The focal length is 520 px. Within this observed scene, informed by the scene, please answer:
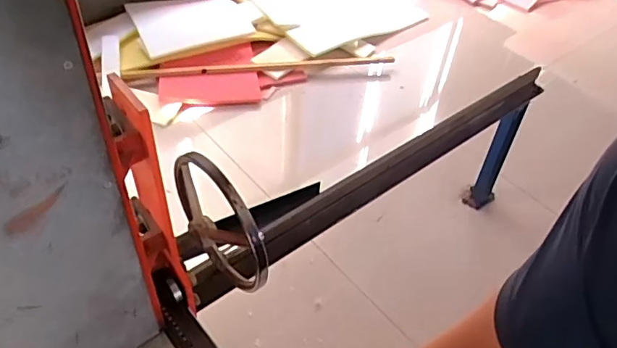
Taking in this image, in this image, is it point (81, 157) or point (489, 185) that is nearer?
point (81, 157)

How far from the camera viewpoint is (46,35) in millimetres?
356

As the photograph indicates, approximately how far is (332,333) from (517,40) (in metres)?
1.924

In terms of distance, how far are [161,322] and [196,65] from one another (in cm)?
174.2

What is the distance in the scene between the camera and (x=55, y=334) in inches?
21.72

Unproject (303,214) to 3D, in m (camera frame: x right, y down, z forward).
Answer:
(-0.012, 0.087, 1.110)

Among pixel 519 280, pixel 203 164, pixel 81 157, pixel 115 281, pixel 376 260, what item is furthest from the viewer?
pixel 376 260

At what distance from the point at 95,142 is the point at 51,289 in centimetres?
17.4

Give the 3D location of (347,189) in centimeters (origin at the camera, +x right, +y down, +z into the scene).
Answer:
(8.9, 3.5, 116.7)

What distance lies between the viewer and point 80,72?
1.281 ft

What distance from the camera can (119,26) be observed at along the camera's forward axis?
2.313 meters

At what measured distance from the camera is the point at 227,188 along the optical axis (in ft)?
2.302

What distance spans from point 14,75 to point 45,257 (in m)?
0.195

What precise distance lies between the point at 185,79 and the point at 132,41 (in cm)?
35.8

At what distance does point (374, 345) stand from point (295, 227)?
63.8 cm

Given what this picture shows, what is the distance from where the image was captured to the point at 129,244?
54.2 centimetres

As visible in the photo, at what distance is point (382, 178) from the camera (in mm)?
1204

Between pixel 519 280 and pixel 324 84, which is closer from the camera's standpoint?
pixel 519 280

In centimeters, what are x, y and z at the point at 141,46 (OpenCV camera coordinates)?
(-74.2, -56.5, 230.9)

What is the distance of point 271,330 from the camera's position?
4.959 ft

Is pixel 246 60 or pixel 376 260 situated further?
pixel 246 60

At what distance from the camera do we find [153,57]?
2.231 meters

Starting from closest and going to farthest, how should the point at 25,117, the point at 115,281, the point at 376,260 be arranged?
1. the point at 25,117
2. the point at 115,281
3. the point at 376,260
